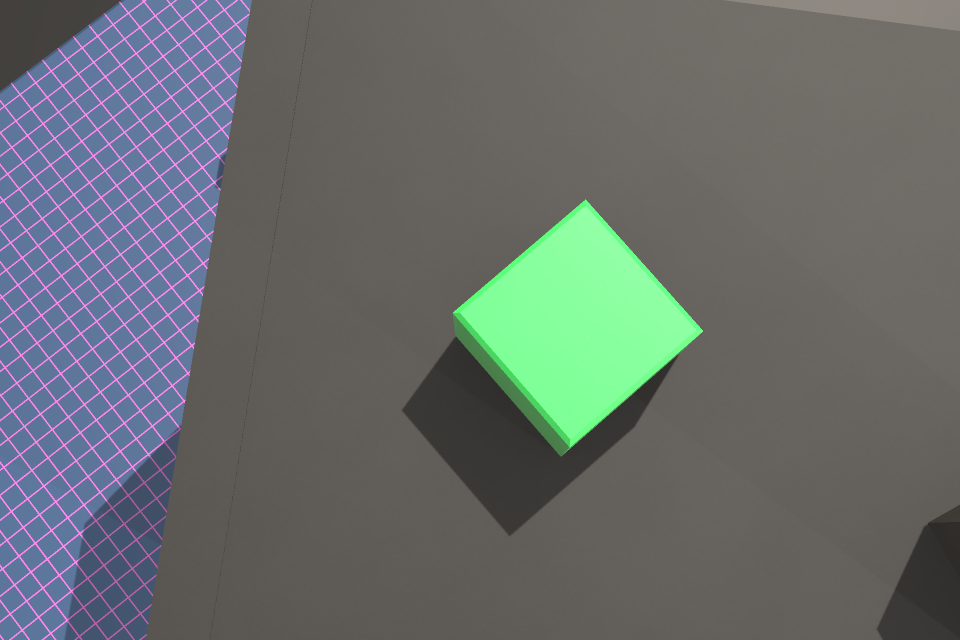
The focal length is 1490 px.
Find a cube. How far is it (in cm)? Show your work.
Pixel: (573, 327)
Opposite edges: (515, 259), (631, 393)
Apparent size = √((631 - 515)² + (393 - 259)²) = 177 px
True size ≈ 3.7 cm
Distance from the camera = focal length · true size / apparent size = 1490 · 3.7 / 177 = 31.1 cm
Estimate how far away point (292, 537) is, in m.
0.343
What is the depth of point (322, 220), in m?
0.354
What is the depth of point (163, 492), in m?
0.693
